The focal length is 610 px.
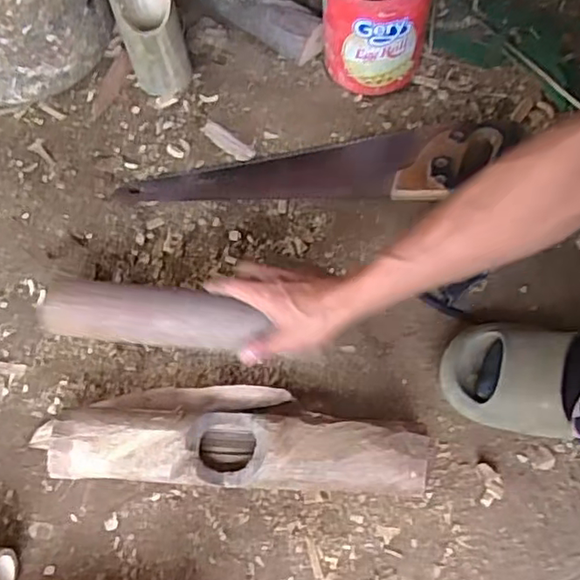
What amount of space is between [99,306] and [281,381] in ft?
0.696

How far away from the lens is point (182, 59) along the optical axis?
2.647 feet

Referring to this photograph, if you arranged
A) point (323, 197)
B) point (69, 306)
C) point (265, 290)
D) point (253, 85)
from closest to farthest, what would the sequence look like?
point (265, 290) < point (69, 306) < point (323, 197) < point (253, 85)

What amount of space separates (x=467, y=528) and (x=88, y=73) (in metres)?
0.755

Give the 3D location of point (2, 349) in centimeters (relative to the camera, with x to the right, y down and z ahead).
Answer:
(-33.5, 6.9, 69.1)

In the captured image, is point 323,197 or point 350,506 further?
point 323,197

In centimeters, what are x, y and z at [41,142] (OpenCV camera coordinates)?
(-34.3, -20.3, 81.9)

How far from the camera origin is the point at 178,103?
2.713ft

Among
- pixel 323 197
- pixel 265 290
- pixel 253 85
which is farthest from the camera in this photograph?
pixel 253 85

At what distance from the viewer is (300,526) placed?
0.608 meters

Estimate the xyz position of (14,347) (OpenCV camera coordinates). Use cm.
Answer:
(-32.1, 6.6, 69.3)

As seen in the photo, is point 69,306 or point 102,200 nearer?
point 69,306

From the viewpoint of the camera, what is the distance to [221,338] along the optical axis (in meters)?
0.607

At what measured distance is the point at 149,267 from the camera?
0.736 m

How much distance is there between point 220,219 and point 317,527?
378 millimetres

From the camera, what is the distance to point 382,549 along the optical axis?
0.599 meters

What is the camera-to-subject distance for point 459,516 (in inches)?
23.98

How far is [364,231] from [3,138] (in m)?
0.515

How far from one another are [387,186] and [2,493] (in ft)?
1.824

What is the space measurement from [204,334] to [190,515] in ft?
0.600

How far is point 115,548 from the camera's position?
0.605 metres

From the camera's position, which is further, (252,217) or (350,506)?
(252,217)

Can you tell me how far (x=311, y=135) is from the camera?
808mm
